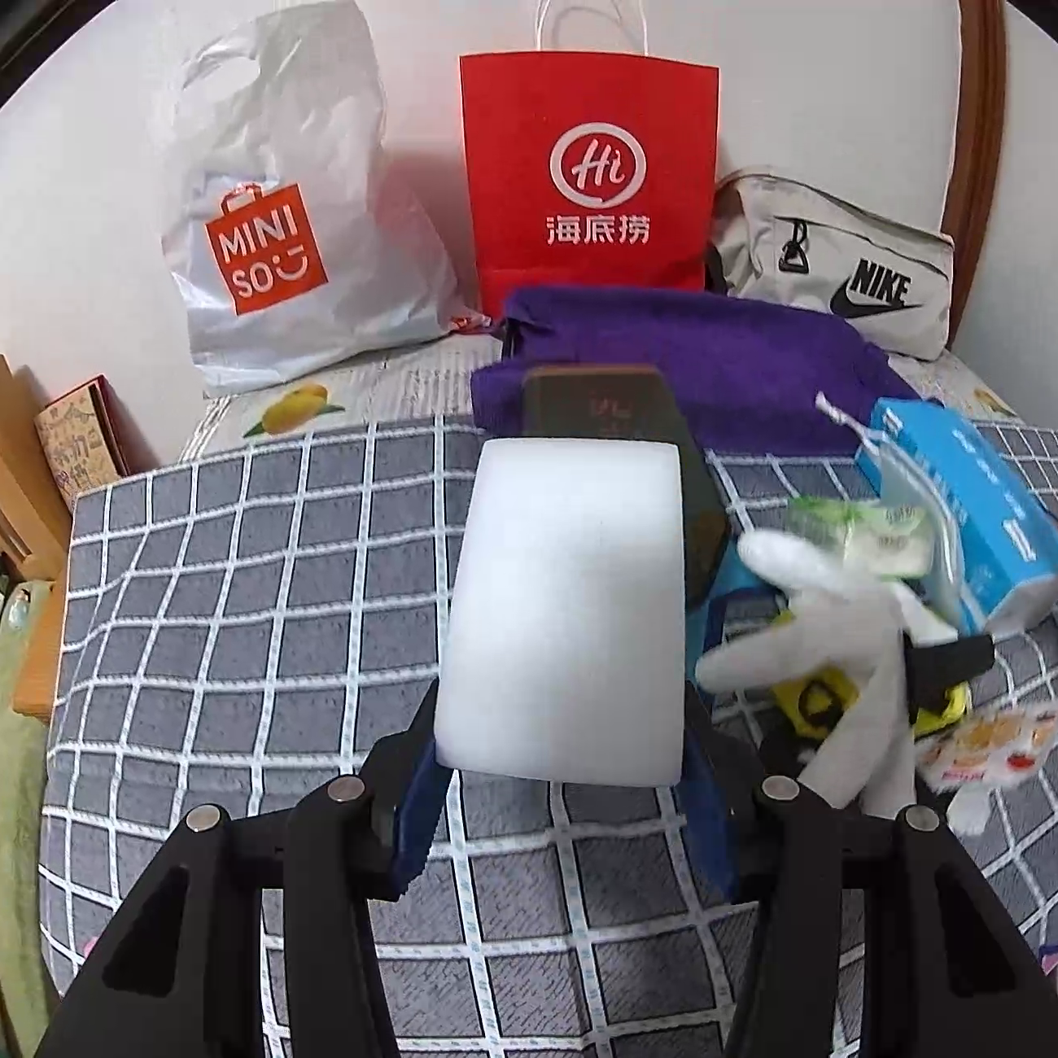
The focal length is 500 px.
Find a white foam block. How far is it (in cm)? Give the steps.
Location: (570, 603)
Edge pixels: (451, 604), (683, 616)
Apparent size = sqrt((683 - 451)^2 + (616 - 604)^2) = 232 px
Physical size: about 4.8 cm
Distance from the camera = focal length * physical size / apparent size = 500 * 4.8 / 232 = 10.3 cm
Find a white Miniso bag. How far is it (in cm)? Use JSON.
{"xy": [286, 237], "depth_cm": 26.4}
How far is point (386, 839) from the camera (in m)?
0.067
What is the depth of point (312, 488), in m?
0.269
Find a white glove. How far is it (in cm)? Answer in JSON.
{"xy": [839, 644], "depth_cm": 14.7}
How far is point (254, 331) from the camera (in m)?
0.323
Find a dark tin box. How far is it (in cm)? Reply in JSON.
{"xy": [611, 404], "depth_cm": 22.9}
